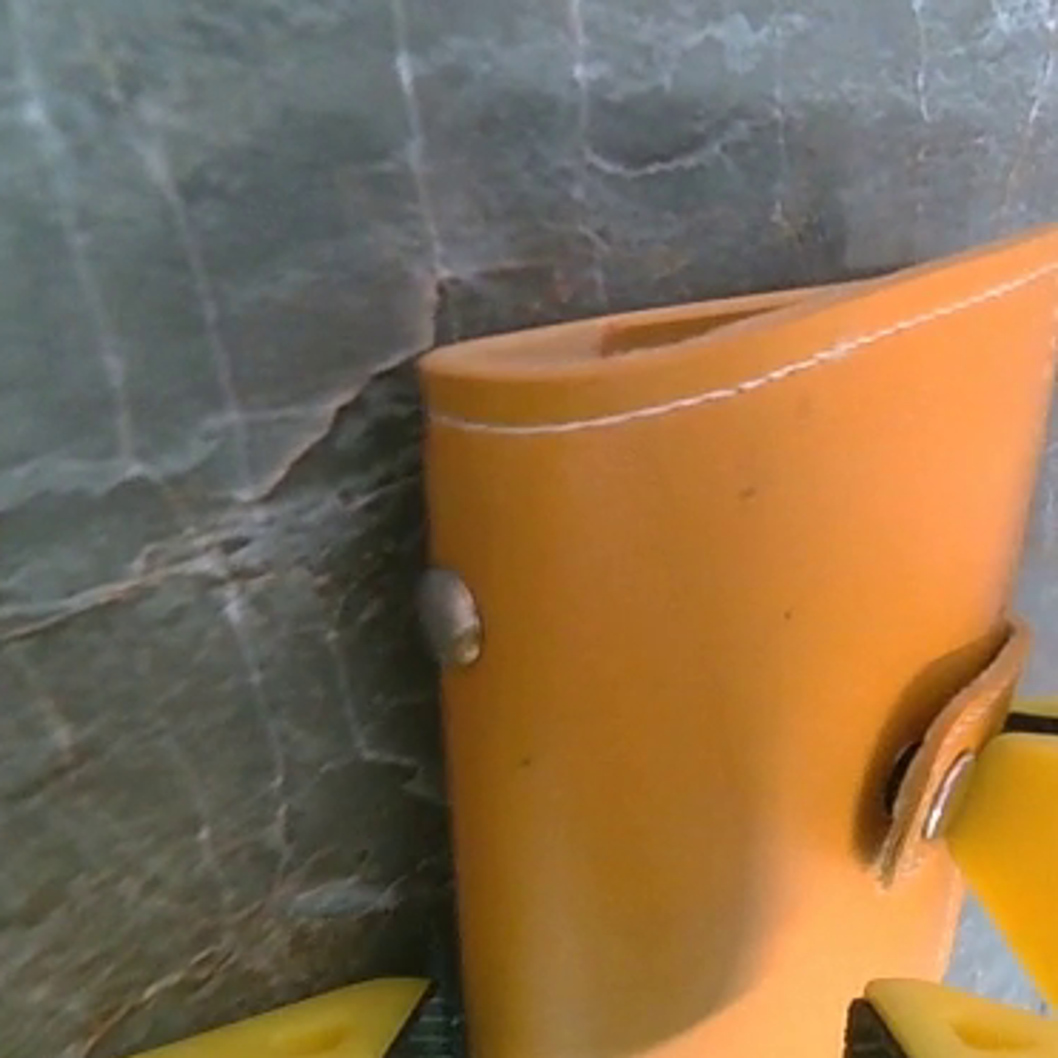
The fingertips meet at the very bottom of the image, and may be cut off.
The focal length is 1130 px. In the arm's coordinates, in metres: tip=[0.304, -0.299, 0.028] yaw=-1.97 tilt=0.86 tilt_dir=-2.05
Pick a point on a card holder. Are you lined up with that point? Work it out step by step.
Card holder: pixel (705, 782)
Going straight down, the gripper lands at: (647, 1028)
Gap right in the picture: about 0.006 m
Gap up in the picture: about 0.022 m
Picture right, in the arm's axes = (cos(yaw), sin(yaw)) = (cos(-1.97), sin(-1.97)) = (-0.389, -0.921)
Picture up, in the arm's axes = (-sin(yaw), cos(yaw)) = (0.921, -0.389)
Move = gap right * picture right + gap up * picture up = 0.006 * (-0.389, -0.921) + 0.022 * (0.921, -0.389) = (0.018, -0.014) m
Target = tip + move = (0.304, -0.299) + (0.018, -0.014) = (0.322, -0.313) m
Length of the move = sqrt(0.018^2 + (-0.014)^2) = 0.023 m
Lined up (within 0.02 m)? 0.023 >= 0.02, so no
